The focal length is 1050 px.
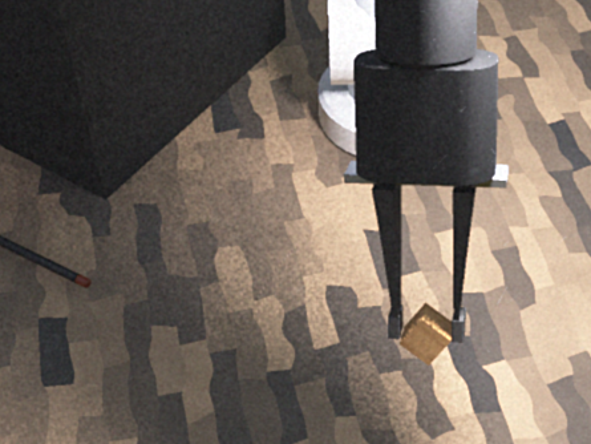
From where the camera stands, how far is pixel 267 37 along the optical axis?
3.267ft

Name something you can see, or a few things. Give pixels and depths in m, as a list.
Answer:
- pen [39,259]: 0.836 m

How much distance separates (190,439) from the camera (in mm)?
730

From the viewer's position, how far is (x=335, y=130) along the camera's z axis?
2.963ft

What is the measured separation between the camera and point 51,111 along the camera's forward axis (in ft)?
2.767

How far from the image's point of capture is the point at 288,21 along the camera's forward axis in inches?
41.02

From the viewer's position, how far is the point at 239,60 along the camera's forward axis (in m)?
0.971

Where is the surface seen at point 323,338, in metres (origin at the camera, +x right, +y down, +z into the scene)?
(0.021, 0.086, 0.781)

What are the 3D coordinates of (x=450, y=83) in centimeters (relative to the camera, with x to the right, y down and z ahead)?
(8.0, -7.2, 53.4)

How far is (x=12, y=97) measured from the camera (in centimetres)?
86.6

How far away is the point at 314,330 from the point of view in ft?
2.580
